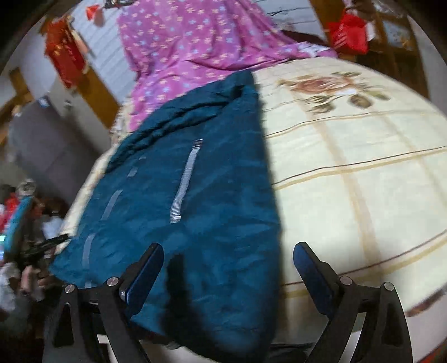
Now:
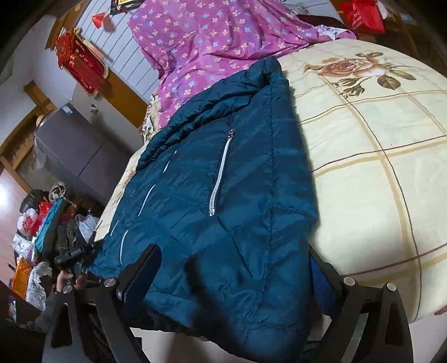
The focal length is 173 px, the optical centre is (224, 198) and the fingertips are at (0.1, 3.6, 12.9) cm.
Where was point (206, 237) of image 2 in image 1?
[169, 243]
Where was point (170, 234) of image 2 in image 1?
[134, 239]
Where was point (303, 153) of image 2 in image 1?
[264, 166]
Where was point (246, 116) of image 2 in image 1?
[214, 126]
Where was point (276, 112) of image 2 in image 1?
[243, 124]
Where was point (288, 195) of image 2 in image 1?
[250, 206]
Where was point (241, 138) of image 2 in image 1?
[207, 148]
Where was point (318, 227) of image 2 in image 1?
[280, 237]
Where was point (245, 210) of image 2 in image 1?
[208, 218]
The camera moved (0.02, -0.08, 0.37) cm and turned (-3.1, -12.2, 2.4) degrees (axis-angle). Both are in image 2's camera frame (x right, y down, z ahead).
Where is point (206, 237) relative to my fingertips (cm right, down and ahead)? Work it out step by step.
Same point in image 1: (169, 243)
Lens distortion: small
Corrected for the turn = (169, 243) rotated by (3.1, 12.2, -2.4) degrees = (210, 233)
Disparity in x = 210 - 206 = 4 px, too small to triangulate
Depth by eye: about 13.9 cm
Right of the camera = (x - centre x) * depth / focal length = (206 - 224) * 13.9 / 173 = -1.4 cm
Down from the camera = (y - centre y) * depth / focal length = (237 - 198) * 13.9 / 173 = 3.1 cm
From the fingertips = (right, down, depth) - fingertips = (-1.4, 3.1, 13.9) - (0.1, 3.6, 12.9) = (-1.5, -0.5, 1.0) cm
Would closing now pinch that exact spot? maybe
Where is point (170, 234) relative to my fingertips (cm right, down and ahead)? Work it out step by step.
Same point in image 1: (134, 239)
Lens distortion: too large to triangulate
Depth by eye: about 17.4 cm
Right of the camera: about -5.8 cm
Down from the camera: about 3.8 cm
From the fingertips = (right, down, depth) - fingertips = (-5.8, 3.8, 17.4) - (0.1, 3.6, 12.9) = (-5.9, 0.2, 4.5) cm
Would closing now pinch that exact spot? no
